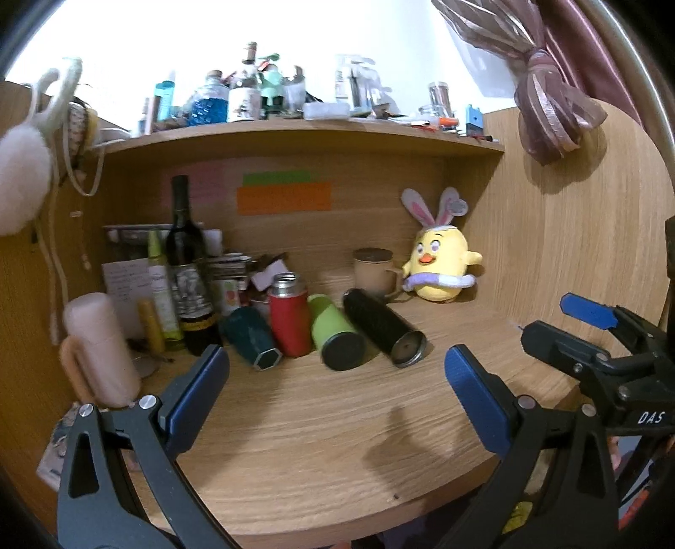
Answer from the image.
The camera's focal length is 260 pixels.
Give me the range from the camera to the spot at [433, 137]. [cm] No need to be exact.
It's about 37cm away.
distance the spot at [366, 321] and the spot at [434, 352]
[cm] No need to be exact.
Around 13cm, point to point.
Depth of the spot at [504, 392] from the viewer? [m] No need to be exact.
The camera is 0.07m from the spot at [504, 392].
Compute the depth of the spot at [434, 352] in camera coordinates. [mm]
Roughly 394mm.
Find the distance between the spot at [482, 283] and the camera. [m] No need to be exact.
It's about 0.55m away.
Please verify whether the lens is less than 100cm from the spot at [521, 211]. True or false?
true
